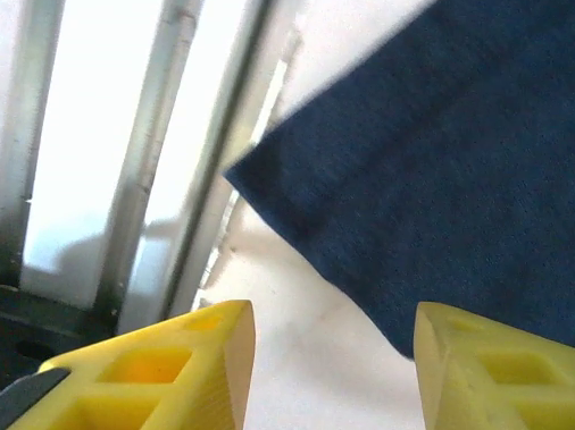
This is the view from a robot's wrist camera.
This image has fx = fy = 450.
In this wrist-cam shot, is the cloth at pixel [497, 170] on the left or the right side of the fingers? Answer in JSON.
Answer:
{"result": "right"}
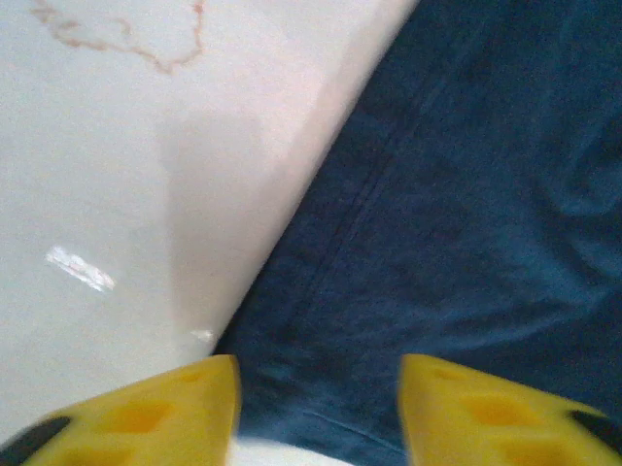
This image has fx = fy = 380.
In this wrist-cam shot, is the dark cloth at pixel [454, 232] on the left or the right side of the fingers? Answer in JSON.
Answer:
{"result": "right"}
